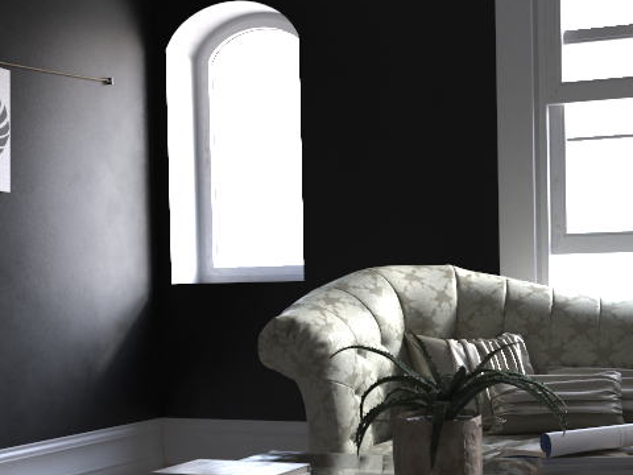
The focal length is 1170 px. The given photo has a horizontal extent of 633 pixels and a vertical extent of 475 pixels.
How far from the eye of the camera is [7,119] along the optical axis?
559cm

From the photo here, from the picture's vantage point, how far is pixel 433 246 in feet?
19.5

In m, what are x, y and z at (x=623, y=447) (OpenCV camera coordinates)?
(0.73, 0.50, 2.73)

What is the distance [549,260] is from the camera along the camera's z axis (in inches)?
220

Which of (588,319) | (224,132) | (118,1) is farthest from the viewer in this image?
(224,132)

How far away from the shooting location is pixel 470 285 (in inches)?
202

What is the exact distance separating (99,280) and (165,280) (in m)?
0.54

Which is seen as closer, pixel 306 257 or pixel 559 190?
pixel 559 190

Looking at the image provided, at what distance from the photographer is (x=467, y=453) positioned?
241 cm

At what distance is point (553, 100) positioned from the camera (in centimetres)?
560

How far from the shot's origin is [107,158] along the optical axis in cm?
630

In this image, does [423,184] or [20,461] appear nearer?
[20,461]

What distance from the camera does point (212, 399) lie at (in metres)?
6.50

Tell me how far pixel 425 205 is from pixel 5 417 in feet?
7.51

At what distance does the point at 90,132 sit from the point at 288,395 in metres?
1.72

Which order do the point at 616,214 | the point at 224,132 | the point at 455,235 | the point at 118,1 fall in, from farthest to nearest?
the point at 224,132, the point at 118,1, the point at 455,235, the point at 616,214

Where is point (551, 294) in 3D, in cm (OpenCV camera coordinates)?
(104, 25, 509)

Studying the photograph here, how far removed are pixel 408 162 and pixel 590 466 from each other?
11.7 feet

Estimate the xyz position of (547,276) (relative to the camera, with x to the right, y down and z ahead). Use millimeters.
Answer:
(1115, 186, 5578)

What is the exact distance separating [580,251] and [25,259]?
8.71ft

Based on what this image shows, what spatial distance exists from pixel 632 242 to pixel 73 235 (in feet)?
9.09

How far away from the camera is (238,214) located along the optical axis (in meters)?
6.85

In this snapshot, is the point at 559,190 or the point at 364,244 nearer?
the point at 559,190
